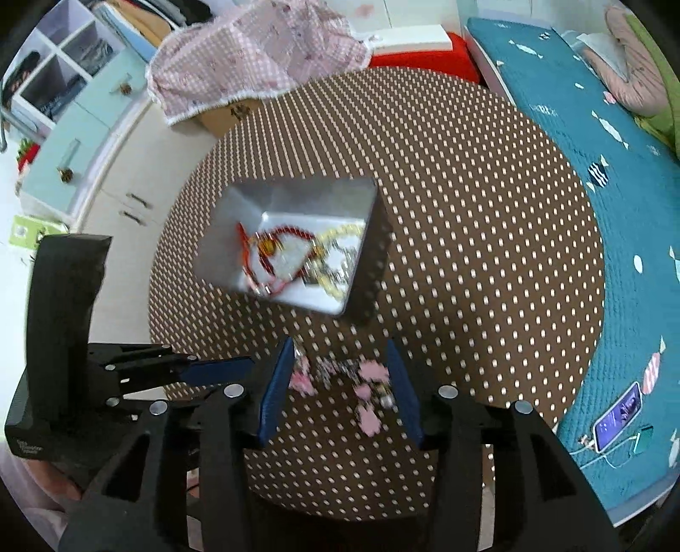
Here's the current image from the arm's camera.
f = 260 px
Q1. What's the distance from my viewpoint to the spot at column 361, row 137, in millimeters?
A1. 268 millimeters

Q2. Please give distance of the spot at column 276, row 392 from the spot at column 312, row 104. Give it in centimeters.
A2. 37.6 centimeters

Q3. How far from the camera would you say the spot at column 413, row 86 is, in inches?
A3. 10.7 inches

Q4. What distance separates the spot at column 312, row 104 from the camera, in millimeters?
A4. 321 millimeters

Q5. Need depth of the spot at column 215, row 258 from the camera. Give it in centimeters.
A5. 22.1 centimeters

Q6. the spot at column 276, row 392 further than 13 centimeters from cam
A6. no

